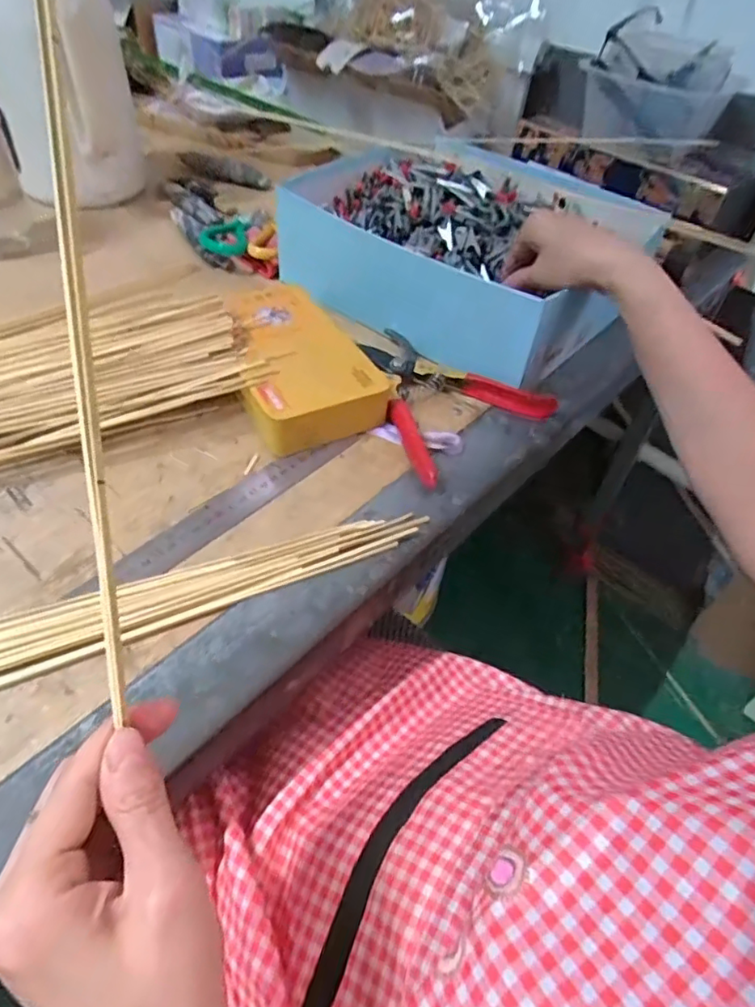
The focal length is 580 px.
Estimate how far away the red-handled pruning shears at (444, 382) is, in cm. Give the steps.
Opposite edges: (357, 344), (437, 475)
Physical span across the view ≈ 13.4 cm
Apparent span = √((437 − 357)² + (475 − 344)²) = 153 px
Distance = focal length × physical span / apparent span = 580 × 13.4 / 153 = 50.8 cm
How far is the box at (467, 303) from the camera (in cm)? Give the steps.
Opposite edges: (277, 187), (615, 316)
Physical span across the view ≈ 38.1 cm
Apparent span = √((615 − 277)² + (316 − 187)²) = 362 px
Distance = focal length × physical span / apparent span = 580 × 38.1 / 362 = 61.0 cm
